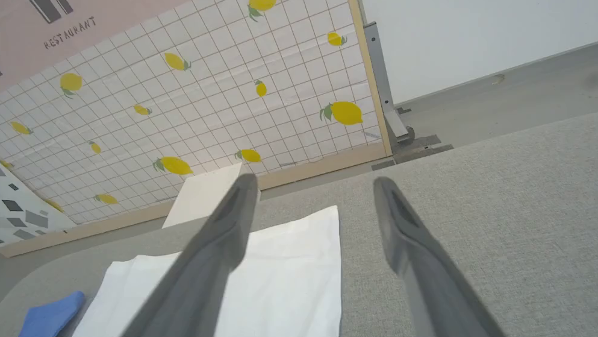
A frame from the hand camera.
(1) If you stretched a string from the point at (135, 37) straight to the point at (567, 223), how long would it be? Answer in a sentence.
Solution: They're about 0.901 m apart.
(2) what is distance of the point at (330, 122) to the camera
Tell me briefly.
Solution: 0.876 m, roughly.
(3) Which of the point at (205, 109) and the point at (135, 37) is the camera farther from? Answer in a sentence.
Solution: That would be the point at (205, 109).
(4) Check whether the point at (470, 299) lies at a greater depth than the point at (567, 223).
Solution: no
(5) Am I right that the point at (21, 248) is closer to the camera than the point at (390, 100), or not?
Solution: no
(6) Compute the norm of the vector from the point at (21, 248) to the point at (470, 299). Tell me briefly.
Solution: 1.877 m or so.
